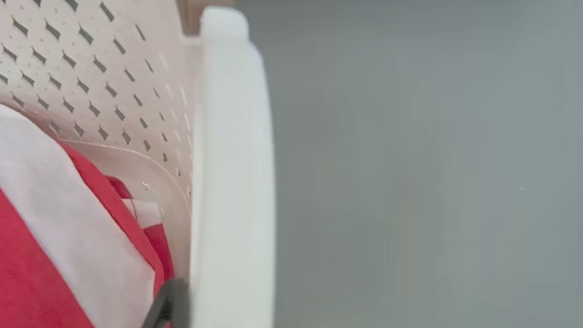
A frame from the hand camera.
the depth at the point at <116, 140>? 18.9cm
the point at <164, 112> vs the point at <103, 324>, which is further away the point at <164, 112>
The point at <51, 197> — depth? 15.7cm
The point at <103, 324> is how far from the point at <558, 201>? 20.8cm
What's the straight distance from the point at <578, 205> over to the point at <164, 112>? 19.3cm
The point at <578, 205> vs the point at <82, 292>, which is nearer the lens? the point at <82, 292>
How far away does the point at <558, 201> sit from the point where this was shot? 23.7cm
